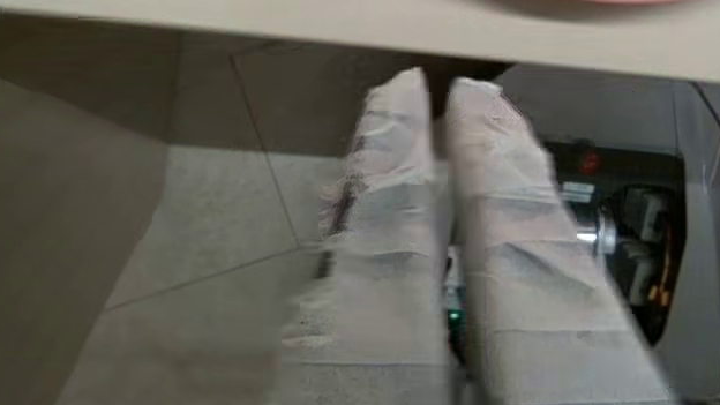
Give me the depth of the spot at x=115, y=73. Looks like 25.2 in.
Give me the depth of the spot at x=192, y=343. Looks like 49.2 in.
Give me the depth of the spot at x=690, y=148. Looks like 37.0 in.
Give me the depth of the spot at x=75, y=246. Looks like 24.0 in.
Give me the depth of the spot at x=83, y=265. Looks like 25.9 in.
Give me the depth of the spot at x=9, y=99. Looks like 15.2 in.
